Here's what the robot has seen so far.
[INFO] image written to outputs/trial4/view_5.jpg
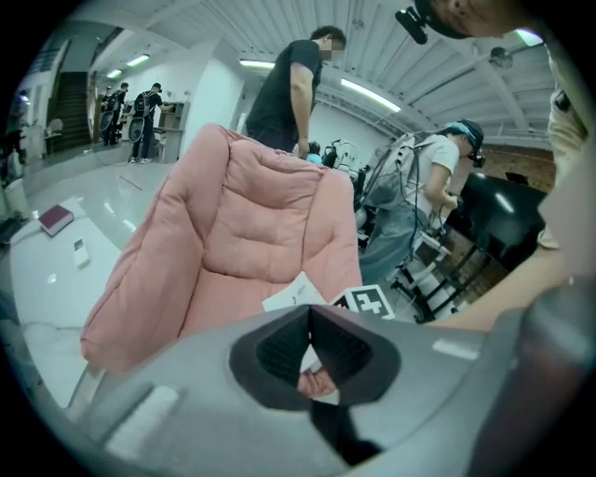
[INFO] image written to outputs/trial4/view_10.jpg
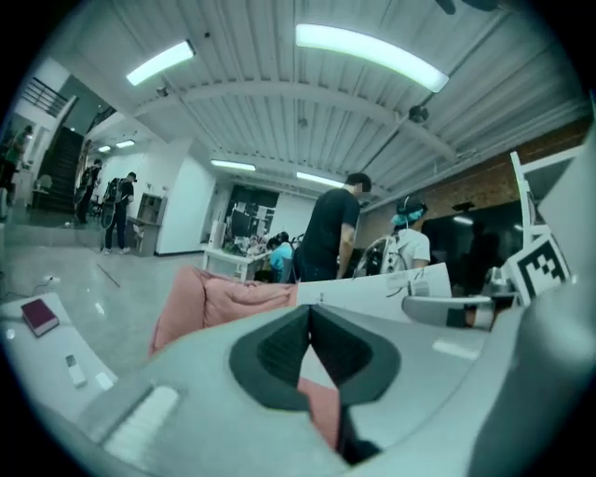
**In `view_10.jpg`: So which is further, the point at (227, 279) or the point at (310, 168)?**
The point at (310, 168) is the farther one.

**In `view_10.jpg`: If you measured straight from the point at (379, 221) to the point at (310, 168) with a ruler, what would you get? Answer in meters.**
approx 2.170 meters

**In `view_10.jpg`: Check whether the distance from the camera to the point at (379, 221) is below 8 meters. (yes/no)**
yes

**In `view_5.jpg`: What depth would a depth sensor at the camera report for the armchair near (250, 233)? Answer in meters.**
0.479 meters or so.

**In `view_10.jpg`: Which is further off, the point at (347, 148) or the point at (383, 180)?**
It's the point at (383, 180).

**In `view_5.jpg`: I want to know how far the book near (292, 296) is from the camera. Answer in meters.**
Depth: 0.453 meters.

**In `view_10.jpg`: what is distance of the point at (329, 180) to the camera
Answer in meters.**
The point at (329, 180) sits about 2.796 meters away.

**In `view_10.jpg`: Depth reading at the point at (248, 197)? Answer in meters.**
The point at (248, 197) sits about 4.023 meters away.

